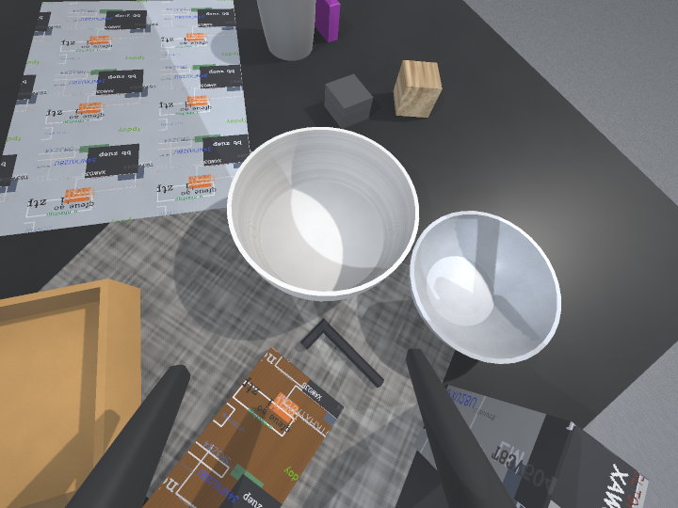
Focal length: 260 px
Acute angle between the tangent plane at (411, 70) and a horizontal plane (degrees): 0
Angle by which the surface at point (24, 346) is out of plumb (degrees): 90
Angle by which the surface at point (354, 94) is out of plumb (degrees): 90
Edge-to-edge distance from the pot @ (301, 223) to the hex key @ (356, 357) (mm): 16
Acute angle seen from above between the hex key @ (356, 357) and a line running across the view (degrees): 44
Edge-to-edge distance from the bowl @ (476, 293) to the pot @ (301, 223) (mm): 7
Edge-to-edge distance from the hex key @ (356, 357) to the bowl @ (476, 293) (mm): 50
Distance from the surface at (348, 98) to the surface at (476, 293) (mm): 216
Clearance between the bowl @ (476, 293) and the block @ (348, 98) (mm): 141
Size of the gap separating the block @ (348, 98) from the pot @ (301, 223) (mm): 64
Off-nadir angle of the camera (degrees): 20
